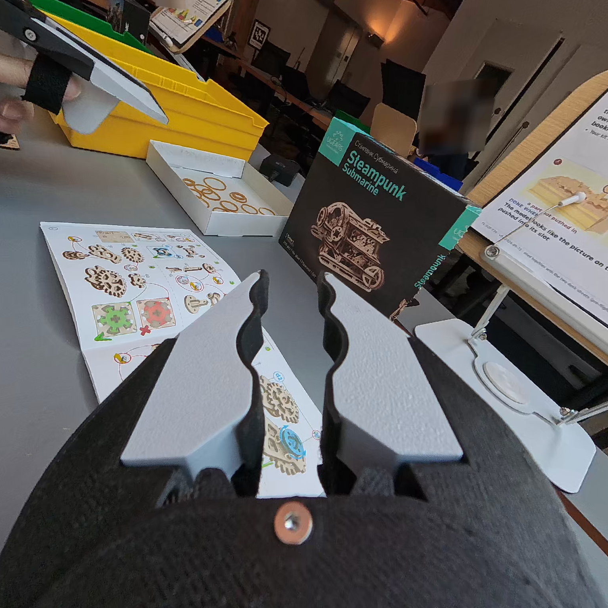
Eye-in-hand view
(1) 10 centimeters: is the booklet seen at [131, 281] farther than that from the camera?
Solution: yes
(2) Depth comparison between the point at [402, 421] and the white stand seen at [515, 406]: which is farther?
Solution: the white stand seen at [515, 406]
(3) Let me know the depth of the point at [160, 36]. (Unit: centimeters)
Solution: 95.7 centimeters
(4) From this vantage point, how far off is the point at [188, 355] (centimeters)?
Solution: 8.8 centimeters
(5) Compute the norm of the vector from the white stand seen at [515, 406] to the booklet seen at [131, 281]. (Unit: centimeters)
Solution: 43.6 centimeters
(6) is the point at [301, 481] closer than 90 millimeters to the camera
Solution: no
